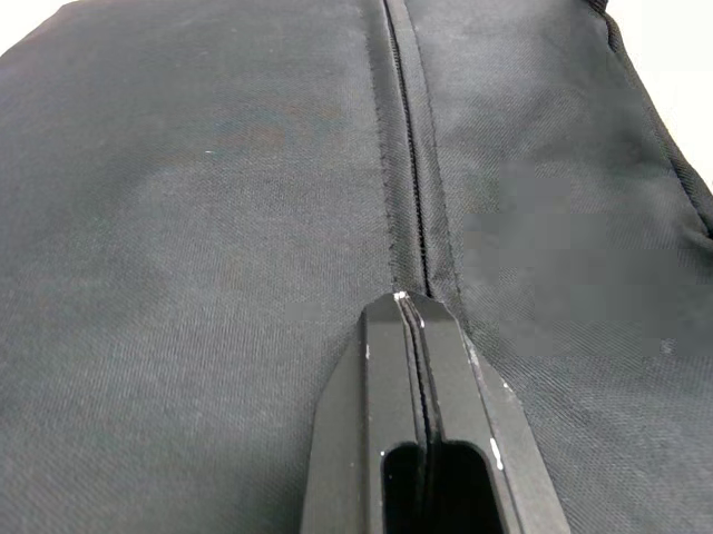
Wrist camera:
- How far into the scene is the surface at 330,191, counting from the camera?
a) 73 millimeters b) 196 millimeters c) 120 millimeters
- c
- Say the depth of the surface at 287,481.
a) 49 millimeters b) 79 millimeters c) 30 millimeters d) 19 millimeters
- b
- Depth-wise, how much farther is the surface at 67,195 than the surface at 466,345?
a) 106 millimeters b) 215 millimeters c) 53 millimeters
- c
